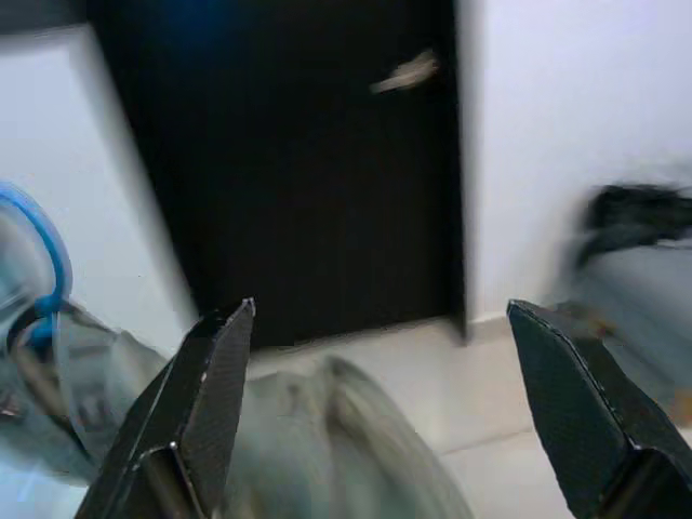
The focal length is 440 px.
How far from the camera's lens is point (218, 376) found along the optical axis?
0.276ft

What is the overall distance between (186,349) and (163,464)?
25 millimetres

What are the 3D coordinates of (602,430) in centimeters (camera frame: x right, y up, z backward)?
(4.3, -3.1, -7.4)

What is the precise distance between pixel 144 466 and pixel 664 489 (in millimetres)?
78

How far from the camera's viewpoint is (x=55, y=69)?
911 millimetres

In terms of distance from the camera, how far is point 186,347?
8.8 cm

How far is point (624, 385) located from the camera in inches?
3.01

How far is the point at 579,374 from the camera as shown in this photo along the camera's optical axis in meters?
0.081

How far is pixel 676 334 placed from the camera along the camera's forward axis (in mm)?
913

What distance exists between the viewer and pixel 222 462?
0.082 metres

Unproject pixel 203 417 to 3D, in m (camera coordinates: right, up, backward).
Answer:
(-0.025, -0.029, -0.076)

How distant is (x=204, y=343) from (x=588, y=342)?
7.6 centimetres

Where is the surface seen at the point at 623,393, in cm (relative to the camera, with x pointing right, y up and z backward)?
(4.7, -2.4, -7.5)

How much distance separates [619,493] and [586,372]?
0.064ft

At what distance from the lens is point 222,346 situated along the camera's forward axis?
0.088 m

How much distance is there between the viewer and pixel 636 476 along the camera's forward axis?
69 millimetres
